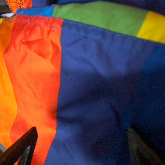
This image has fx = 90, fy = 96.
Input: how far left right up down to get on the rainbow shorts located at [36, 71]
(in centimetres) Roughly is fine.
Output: Left by 5 centimeters, up by 5 centimeters
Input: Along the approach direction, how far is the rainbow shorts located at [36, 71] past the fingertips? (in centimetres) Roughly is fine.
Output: 4 centimeters
